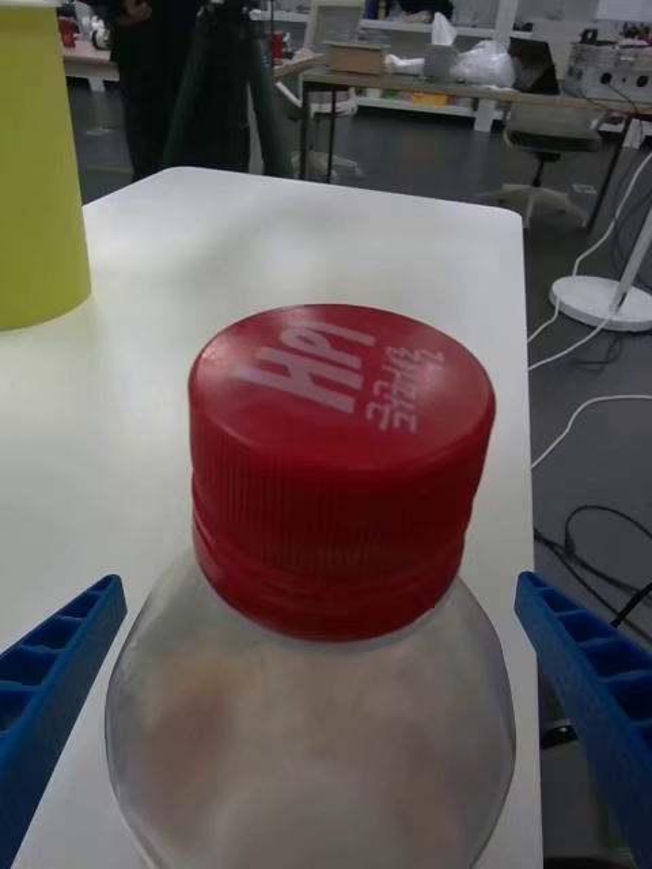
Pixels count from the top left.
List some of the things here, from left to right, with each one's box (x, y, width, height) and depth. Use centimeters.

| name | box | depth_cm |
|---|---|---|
| yellow-green cylindrical container | [0, 0, 90, 330] | 45.8 |
| black tripod | [162, 0, 131, 178] | 142.2 |
| white office chair | [276, 0, 88, 179] | 269.6 |
| tissue box | [326, 42, 58, 33] | 231.7 |
| tissue box | [424, 45, 34, 38] | 226.6 |
| white plastic bag | [451, 41, 65, 47] | 217.6 |
| white office chair | [479, 105, 123, 124] | 275.4 |
| black laptop | [509, 38, 51, 57] | 217.2 |
| white round stand base | [549, 276, 103, 55] | 222.2 |

